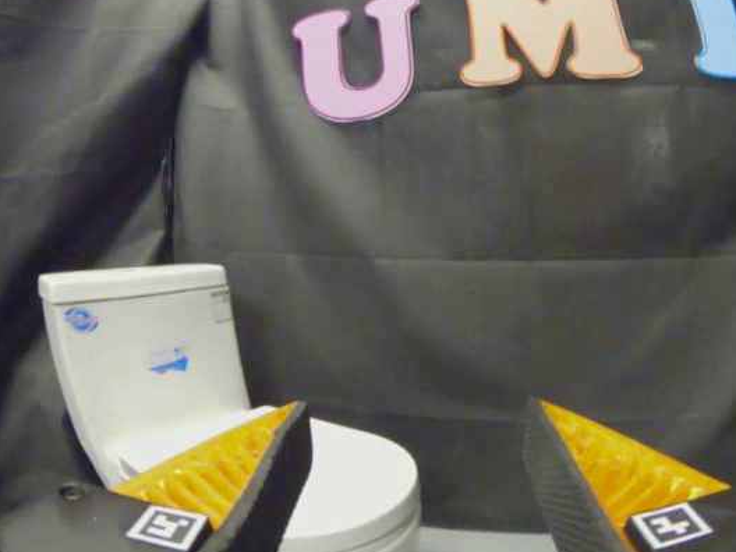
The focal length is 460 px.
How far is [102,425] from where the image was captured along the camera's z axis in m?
0.58

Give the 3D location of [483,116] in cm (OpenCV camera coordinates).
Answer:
(20.2, -32.8, 75.3)

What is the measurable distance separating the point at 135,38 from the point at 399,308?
0.91m

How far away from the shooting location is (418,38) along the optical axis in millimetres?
761

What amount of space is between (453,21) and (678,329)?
794 millimetres

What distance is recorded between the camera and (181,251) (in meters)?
1.06

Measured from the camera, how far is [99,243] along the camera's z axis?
36.49 inches

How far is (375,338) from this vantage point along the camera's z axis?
35.70 inches

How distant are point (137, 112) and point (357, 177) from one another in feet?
1.81

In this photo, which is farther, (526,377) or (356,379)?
(356,379)

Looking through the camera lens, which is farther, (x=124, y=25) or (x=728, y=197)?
(x=124, y=25)

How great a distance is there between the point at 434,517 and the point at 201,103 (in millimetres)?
1247

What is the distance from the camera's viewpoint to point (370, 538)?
0.43 metres

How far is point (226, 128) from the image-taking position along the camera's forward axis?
38.29 inches

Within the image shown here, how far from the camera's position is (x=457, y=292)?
0.83 metres

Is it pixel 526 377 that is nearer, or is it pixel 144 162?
pixel 526 377

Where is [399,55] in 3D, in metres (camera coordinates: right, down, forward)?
(0.049, -0.487, 0.786)

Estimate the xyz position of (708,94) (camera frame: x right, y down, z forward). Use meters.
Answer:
(0.610, -0.370, 0.593)

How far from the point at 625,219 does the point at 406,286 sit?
43.0 centimetres

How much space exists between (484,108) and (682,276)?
51.0 cm

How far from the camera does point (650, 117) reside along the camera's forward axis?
2.118 ft
